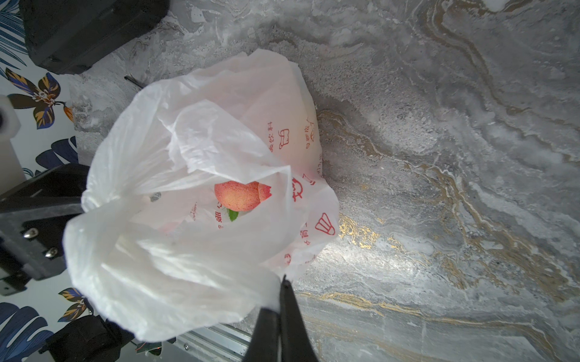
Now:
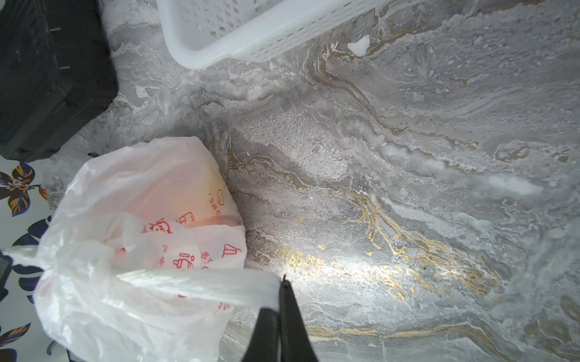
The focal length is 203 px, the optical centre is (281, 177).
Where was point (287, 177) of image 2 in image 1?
[358, 141]
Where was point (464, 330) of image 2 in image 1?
[522, 330]
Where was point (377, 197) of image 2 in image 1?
[464, 180]
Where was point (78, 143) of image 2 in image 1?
[114, 63]
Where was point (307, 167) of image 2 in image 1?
[385, 133]
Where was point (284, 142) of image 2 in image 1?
[364, 101]
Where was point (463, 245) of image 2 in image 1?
[554, 248]
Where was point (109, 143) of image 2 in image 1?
[150, 69]
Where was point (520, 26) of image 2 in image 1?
out of view
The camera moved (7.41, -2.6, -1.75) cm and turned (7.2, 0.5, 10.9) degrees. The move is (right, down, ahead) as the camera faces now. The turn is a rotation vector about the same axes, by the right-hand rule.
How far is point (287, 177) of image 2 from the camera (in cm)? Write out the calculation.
Same point in image 1: (358, 141)
Lens distortion: small
With the camera's turn undone = (358, 141) rotated by (-7.2, -0.5, -10.9) degrees = (349, 153)
Shift in x = 349 - 287 = 62 px
Pixels from centre = 349 - 281 = 68 px
Depth = (focal length * move right - pixels from centre * move ahead) / shift = (203 * 7.41 - 68 * (-1.75)) / 62 = (1504.23 - (-119)) / 62 = 1623.23 / 62 = 26.2 cm
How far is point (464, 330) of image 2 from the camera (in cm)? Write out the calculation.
Same point in image 1: (522, 330)
Lens distortion: small, but non-square pixels can throw off triangulation
Estimated depth: about 19.7 cm
